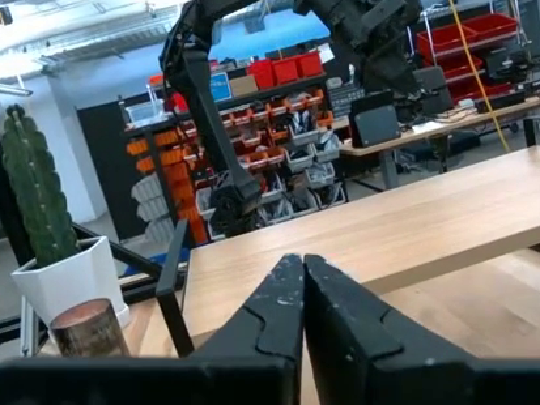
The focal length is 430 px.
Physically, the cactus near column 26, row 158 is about 233 millimeters in length.
